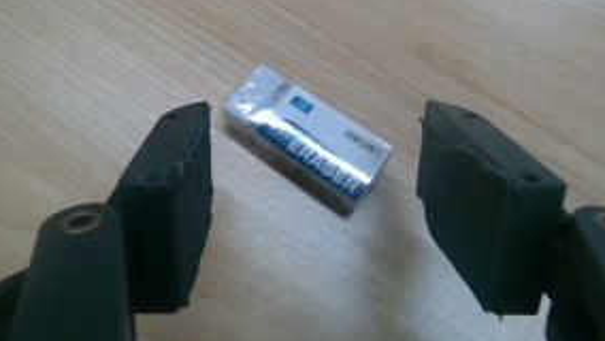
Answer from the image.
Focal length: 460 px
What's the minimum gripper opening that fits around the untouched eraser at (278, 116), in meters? 0.017 m
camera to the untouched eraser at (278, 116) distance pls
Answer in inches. 4.7 in
